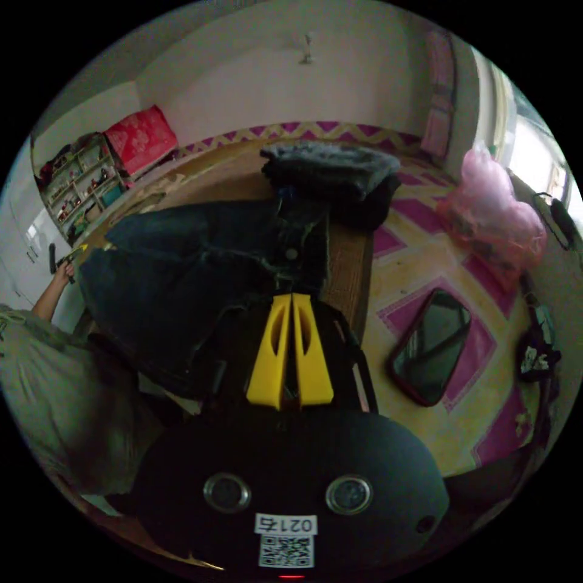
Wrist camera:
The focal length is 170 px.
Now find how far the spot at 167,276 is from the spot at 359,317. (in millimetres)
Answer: 535 millimetres.
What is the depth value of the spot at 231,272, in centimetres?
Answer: 39.8 centimetres.
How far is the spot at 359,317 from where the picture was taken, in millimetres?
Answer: 342 millimetres.
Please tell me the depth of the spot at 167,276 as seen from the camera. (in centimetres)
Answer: 43.2 centimetres.
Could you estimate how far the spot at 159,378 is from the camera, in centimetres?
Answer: 27.4 centimetres.
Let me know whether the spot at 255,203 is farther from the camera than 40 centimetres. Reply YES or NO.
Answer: YES.
